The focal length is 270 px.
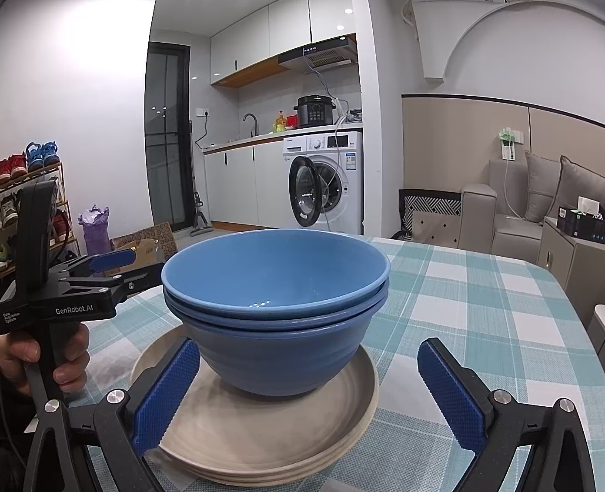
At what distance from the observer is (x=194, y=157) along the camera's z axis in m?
2.582

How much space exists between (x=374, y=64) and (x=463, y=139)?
0.863 metres

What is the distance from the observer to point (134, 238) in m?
1.573

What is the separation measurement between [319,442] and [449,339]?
0.194 metres

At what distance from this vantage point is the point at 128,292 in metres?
0.170

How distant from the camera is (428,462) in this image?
12.4 cm

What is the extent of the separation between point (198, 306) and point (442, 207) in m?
2.105

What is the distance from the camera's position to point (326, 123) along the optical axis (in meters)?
1.841

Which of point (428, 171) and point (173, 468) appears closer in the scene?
point (173, 468)

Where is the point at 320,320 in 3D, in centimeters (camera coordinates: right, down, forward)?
(0.9, 3.6, 12.5)

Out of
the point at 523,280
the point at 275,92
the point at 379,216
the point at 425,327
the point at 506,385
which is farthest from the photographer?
the point at 275,92

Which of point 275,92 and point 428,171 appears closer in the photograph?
point 428,171

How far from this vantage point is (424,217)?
1.977m

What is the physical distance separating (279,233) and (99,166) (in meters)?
1.761

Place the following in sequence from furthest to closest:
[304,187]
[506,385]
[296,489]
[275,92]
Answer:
[275,92]
[304,187]
[506,385]
[296,489]

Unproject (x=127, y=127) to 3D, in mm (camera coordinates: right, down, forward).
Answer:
(-1200, -843, 1416)

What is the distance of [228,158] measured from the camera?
2441 millimetres

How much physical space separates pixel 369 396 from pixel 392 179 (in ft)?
5.976

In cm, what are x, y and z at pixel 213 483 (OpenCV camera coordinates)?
(-6.2, 15.7, 11.7)

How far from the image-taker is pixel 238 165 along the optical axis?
2394 mm

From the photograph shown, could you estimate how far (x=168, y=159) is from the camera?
238.2cm

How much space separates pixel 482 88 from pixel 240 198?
235.3cm

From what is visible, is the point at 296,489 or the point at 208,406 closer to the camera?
the point at 296,489
